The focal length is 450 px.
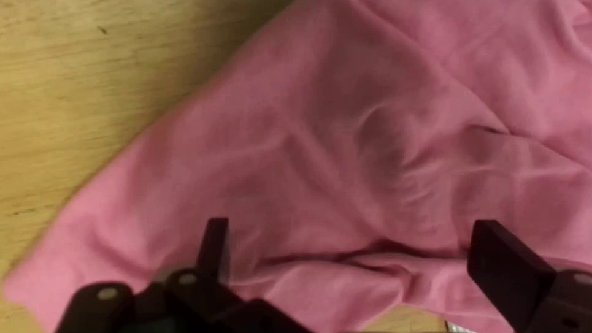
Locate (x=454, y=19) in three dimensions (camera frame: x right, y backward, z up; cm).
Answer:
(6.3, -18.7, 5.9)

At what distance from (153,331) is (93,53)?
0.372 feet

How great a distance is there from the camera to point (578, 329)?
93 millimetres

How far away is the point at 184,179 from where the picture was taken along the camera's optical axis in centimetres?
18.9

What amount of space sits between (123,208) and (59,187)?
2.7 centimetres

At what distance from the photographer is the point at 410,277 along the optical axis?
0.685 feet

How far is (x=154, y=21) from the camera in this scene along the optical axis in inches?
6.75

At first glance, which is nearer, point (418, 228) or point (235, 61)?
point (235, 61)

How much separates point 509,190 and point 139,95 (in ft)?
0.53

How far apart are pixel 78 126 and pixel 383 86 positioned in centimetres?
12.6

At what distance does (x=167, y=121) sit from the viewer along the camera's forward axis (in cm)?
18.1

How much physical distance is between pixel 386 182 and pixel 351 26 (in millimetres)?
69

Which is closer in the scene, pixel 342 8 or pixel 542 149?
pixel 342 8

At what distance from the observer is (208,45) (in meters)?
0.18

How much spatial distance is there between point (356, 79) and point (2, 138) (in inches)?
5.72

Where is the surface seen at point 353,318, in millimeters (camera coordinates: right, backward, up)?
(27, -215, -72)

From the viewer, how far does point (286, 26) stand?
179 millimetres

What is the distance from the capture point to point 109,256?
19.3 centimetres

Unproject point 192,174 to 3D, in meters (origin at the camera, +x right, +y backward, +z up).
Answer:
(-0.044, -0.190, -0.003)

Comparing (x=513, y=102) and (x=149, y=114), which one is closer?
(x=149, y=114)

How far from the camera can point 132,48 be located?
173 mm
